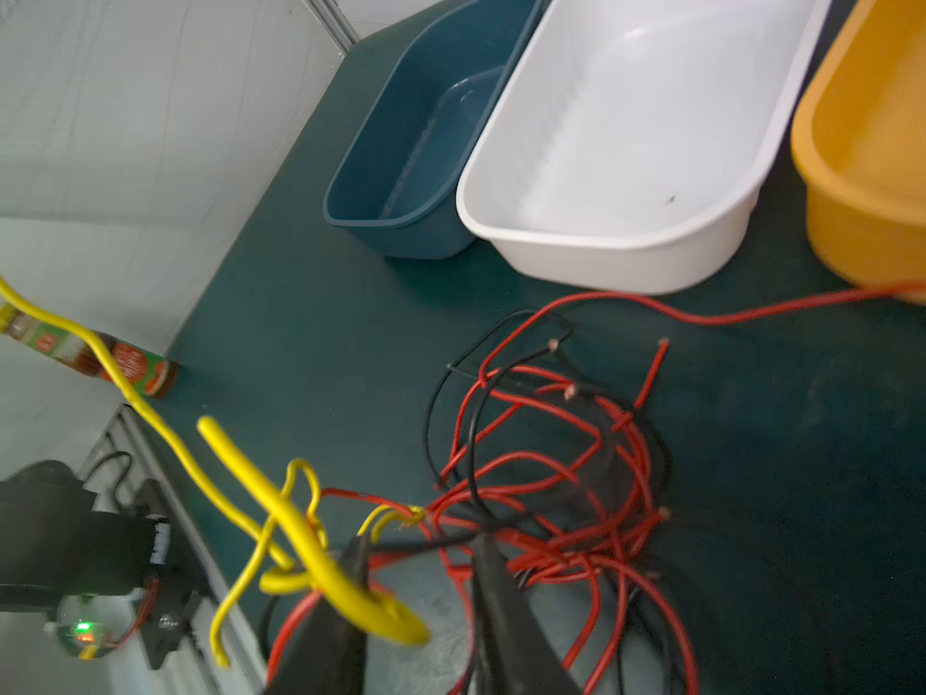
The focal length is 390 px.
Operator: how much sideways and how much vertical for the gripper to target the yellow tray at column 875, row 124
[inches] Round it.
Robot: Just 9 inches to the right and 3 inches up.
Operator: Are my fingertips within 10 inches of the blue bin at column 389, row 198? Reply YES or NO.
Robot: NO
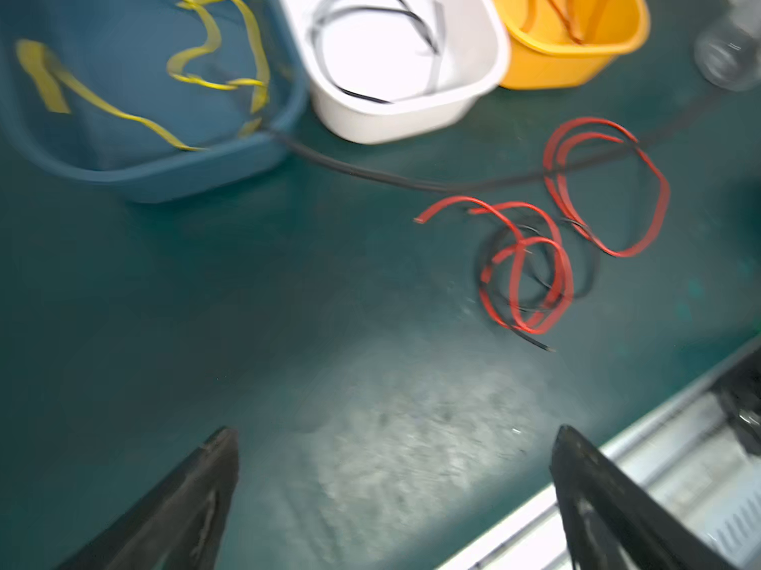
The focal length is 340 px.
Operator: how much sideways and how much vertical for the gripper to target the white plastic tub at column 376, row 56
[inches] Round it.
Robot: Just 0 inches to the left and 4 inches up.
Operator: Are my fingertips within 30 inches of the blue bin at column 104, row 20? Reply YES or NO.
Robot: YES
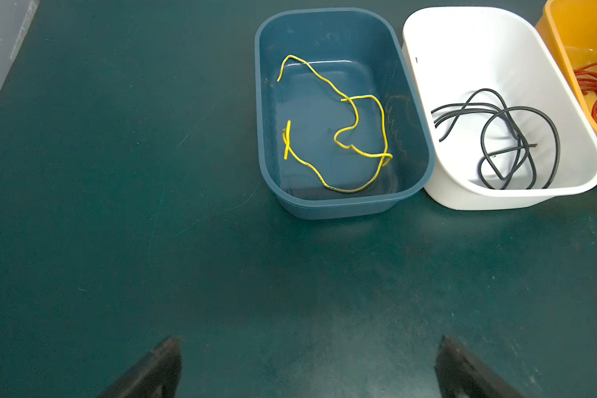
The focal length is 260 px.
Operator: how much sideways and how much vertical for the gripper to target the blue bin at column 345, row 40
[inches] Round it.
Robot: Just 2 inches to the right and 5 inches up.
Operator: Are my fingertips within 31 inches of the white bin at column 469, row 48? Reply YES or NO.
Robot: YES
